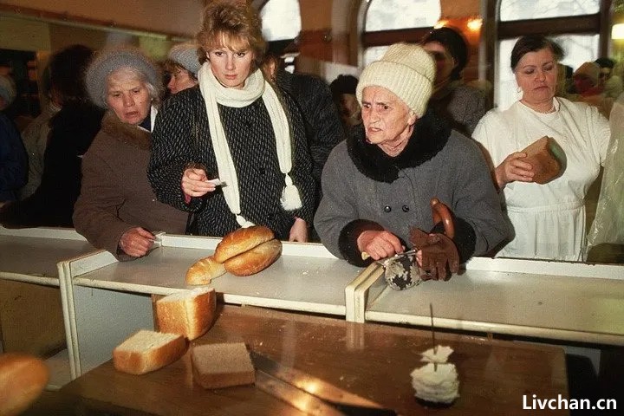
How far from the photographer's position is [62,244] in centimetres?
269

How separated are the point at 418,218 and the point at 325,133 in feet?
3.27

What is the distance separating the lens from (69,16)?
240 inches

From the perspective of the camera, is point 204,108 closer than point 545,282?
No

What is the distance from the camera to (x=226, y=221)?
2.44 m

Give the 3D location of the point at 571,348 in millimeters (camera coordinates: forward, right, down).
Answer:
(2020, 1008, 547)

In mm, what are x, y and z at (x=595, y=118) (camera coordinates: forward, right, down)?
(2408, 1314, -415)

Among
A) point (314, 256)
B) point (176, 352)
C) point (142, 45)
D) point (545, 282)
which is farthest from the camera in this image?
point (142, 45)

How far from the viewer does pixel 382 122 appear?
190 centimetres

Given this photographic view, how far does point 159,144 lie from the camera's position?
90.3 inches

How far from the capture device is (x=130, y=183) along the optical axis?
253 centimetres

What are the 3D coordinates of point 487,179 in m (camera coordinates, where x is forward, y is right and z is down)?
(1.95, 0.66, -0.11)

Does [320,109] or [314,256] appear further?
[320,109]

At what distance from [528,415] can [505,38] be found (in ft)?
24.9

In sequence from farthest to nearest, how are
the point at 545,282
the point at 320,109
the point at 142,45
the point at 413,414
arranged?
the point at 142,45, the point at 320,109, the point at 545,282, the point at 413,414

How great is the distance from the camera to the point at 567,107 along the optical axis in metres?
2.45

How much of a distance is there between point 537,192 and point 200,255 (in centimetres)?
154

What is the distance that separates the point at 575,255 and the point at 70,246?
2.47m

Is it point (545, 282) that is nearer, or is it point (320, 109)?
point (545, 282)

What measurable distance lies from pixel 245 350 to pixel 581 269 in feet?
4.04

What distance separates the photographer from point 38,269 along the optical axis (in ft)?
7.48

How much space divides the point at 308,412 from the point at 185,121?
5.13ft

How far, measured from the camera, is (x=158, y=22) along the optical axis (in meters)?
7.55
